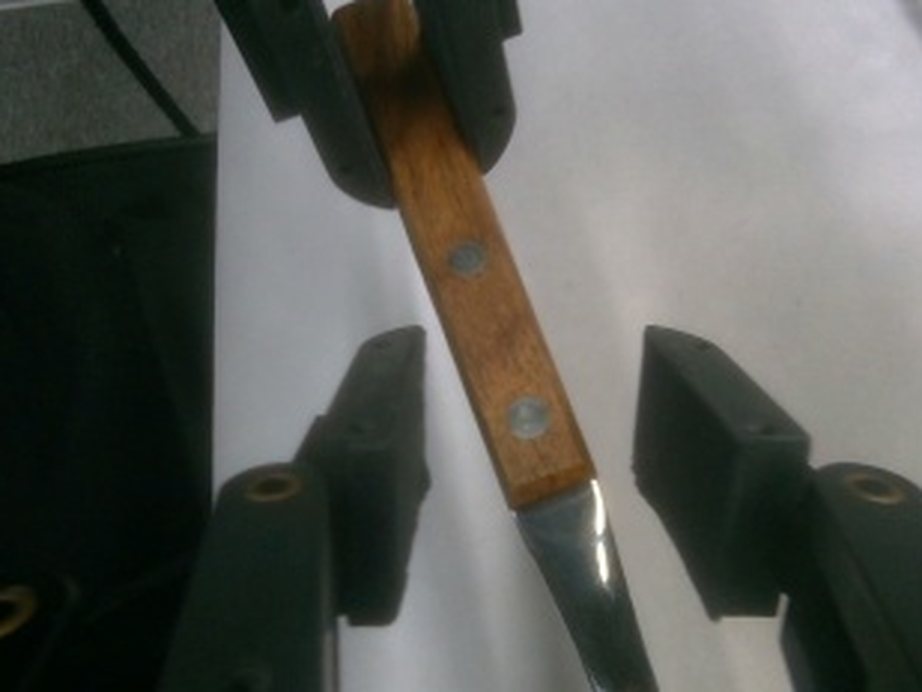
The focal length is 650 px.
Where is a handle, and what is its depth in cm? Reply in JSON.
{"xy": [520, 404], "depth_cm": 9.2}
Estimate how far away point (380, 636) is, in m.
0.132
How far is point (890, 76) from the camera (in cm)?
18.7
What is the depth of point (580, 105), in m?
0.184
